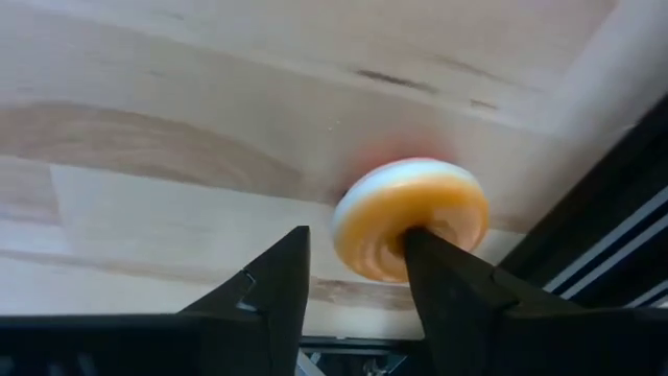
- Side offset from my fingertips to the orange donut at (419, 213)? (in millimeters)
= right: 15
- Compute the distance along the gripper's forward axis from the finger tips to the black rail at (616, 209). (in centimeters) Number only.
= 2.0
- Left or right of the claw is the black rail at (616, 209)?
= right
